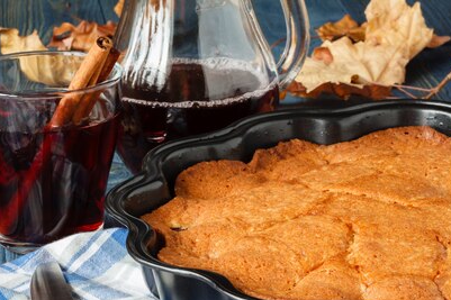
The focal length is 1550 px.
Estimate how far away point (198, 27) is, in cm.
86.6
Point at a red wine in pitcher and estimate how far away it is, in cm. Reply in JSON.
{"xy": [189, 105], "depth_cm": 85.5}
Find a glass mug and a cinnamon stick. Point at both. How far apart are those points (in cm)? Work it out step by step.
Glass mug: at (30, 146), depth: about 80.5 cm
Cinnamon stick: at (82, 81), depth: about 81.7 cm
Difference in the image plane: about 4.4 cm
Depth difference = 81.7 - 80.5 = 1.2 cm
Straight-line distance = sqrt(difference in the image plane^2 + depth difference^2) = sqrt(4.4^2 + 1.2^2) = 4.6 cm
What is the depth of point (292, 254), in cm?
73.1
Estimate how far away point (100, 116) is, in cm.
81.9
